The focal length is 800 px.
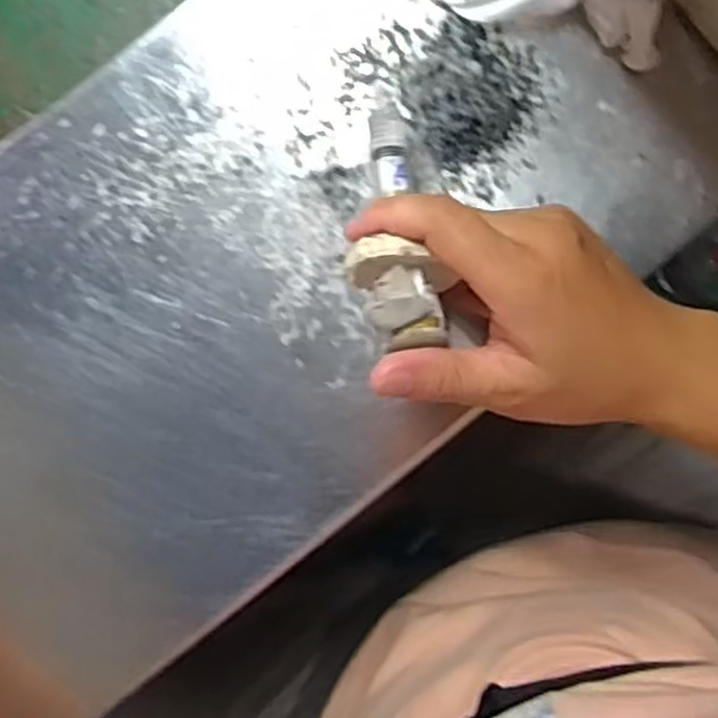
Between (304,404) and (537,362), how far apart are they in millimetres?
120

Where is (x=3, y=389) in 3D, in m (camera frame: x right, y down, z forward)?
(-0.166, 0.011, 0.389)

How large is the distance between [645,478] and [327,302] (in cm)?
25.5

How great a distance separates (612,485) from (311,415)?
23.6 cm

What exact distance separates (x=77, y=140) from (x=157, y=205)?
0.162 feet

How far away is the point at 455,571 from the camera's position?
0.51 meters

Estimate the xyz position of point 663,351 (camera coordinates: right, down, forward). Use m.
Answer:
(0.117, -0.005, 0.308)

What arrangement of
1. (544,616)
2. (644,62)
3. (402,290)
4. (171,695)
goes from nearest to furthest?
(402,290) < (644,62) < (544,616) < (171,695)

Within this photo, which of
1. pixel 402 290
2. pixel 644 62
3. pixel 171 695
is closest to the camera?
pixel 402 290

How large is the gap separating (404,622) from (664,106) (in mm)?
315

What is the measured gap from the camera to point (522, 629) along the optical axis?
433 millimetres

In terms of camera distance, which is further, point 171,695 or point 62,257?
point 171,695

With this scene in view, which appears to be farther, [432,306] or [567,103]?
[567,103]

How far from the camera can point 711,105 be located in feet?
1.16

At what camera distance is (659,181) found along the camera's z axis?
0.36m

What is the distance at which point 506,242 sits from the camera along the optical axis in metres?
0.29

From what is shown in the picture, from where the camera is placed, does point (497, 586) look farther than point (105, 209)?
Yes

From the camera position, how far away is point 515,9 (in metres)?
0.34

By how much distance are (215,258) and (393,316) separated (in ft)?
0.37

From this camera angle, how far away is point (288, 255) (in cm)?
36.9

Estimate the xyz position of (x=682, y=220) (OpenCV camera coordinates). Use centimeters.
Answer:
(14.8, -6.5, 35.6)

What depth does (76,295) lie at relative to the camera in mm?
377

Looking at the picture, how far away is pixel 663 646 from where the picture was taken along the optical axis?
1.355 feet
